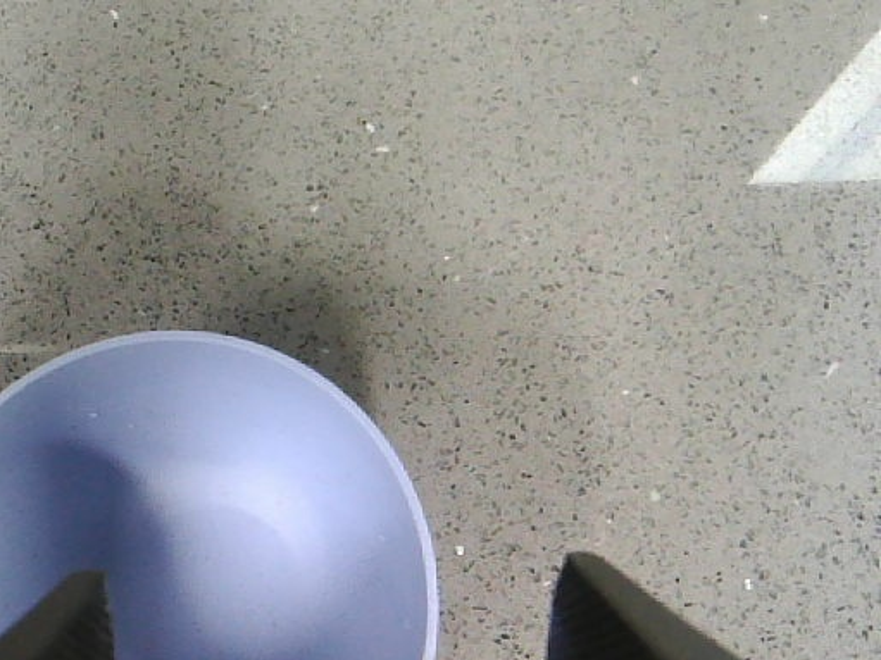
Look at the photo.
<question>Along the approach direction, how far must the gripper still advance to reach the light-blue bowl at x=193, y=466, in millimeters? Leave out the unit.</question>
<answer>170</answer>
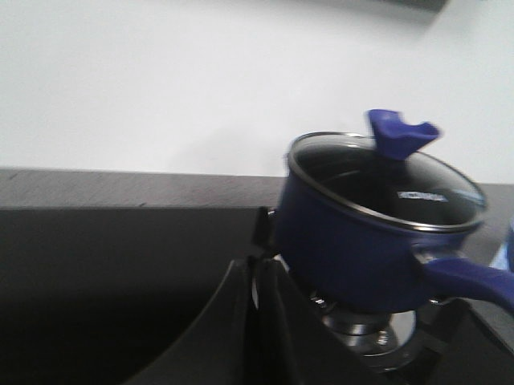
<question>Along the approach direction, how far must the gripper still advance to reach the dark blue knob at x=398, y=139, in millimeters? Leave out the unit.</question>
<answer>200</answer>
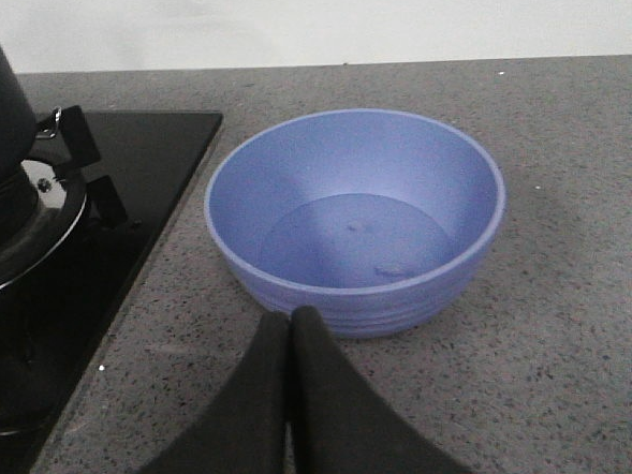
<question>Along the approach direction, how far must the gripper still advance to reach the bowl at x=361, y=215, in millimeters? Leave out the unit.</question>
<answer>210</answer>
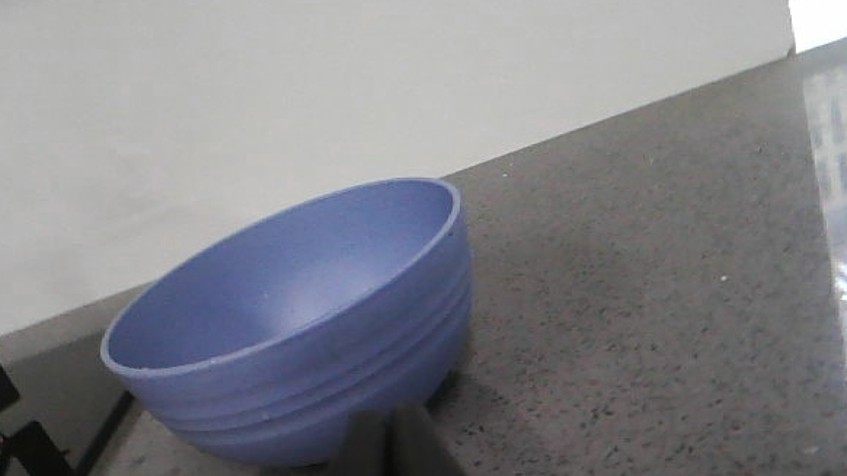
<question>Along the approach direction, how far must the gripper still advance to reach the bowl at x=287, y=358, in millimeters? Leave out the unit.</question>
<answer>91</answer>
